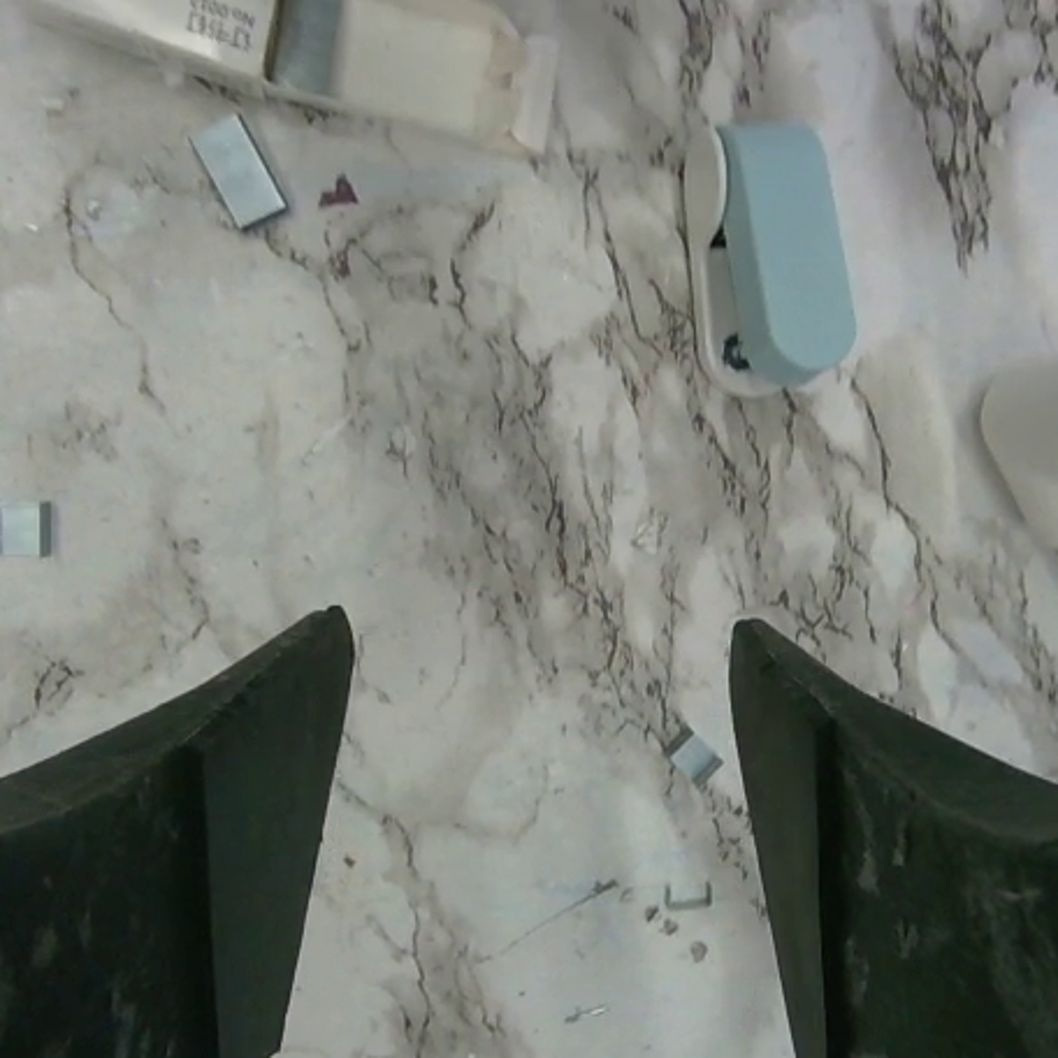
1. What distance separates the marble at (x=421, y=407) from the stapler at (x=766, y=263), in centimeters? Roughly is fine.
9 centimeters
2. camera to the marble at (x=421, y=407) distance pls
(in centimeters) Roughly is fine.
23 centimeters
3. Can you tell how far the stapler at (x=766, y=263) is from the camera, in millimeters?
204 millimeters
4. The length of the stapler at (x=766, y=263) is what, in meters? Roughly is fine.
0.06 meters
